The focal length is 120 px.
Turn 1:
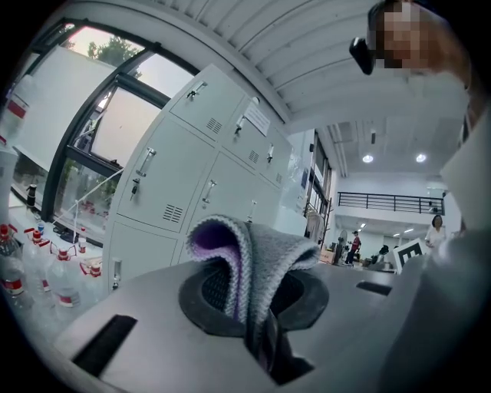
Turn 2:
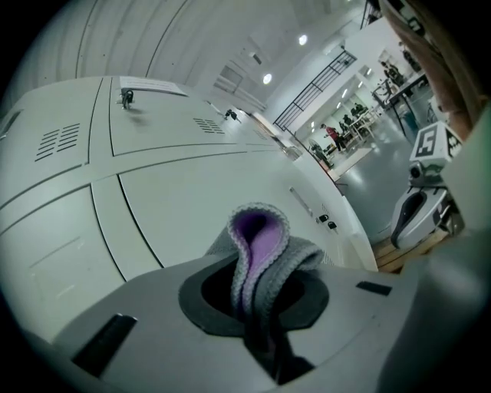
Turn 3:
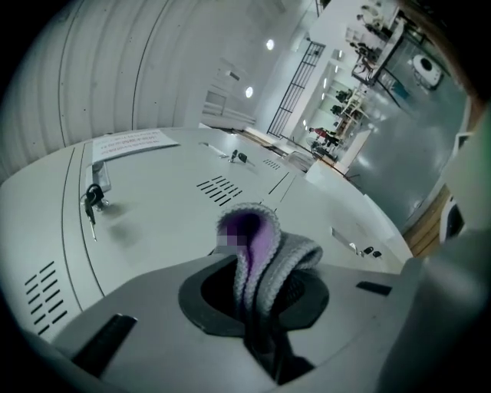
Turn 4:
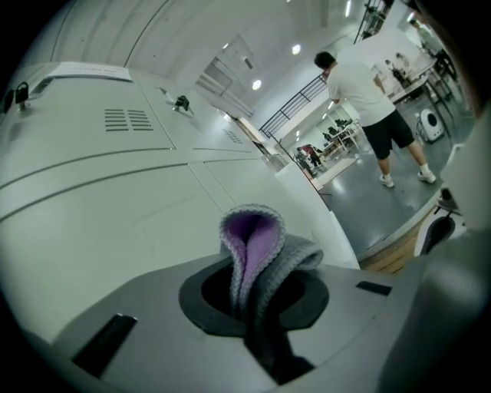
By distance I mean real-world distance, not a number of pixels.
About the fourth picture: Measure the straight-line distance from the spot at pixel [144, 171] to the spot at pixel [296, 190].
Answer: ~453 millimetres
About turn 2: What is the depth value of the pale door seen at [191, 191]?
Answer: The camera is 126 millimetres from the pale door seen at [191, 191].
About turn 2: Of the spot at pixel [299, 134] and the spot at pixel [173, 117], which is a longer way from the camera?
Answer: That would be the spot at pixel [299, 134].
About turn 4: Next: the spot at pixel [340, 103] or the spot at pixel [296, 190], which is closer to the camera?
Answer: Going with the spot at pixel [296, 190].
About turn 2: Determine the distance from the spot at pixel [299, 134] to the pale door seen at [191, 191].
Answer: 6640 millimetres or so.
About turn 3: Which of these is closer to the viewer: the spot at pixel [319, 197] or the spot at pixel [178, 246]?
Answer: Going with the spot at pixel [178, 246].
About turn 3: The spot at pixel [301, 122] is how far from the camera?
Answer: Maybe 4880 millimetres.
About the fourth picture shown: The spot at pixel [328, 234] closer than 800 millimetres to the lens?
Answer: yes
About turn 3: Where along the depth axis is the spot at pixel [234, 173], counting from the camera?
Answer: Around 263 millimetres.
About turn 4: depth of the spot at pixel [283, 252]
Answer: Estimated at 58 millimetres.
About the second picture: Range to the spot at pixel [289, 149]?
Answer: It's 2470 millimetres away.
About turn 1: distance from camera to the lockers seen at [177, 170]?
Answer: Roughly 415 millimetres from the viewpoint.
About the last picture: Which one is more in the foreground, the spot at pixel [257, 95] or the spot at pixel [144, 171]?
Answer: the spot at pixel [144, 171]
